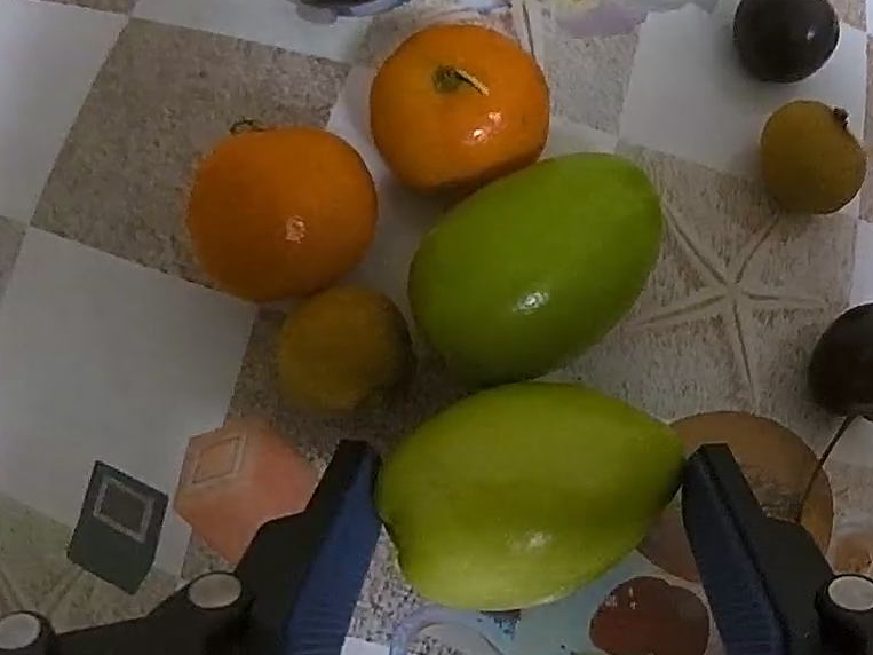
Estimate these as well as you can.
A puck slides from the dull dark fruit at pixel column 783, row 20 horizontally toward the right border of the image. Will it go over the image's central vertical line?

no

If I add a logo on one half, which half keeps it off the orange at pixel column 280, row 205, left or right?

right

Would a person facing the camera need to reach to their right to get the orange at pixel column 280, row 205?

yes

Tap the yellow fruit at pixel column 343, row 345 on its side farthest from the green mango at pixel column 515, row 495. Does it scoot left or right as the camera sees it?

right

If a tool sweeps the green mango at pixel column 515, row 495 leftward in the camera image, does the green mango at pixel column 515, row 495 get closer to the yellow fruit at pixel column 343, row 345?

yes

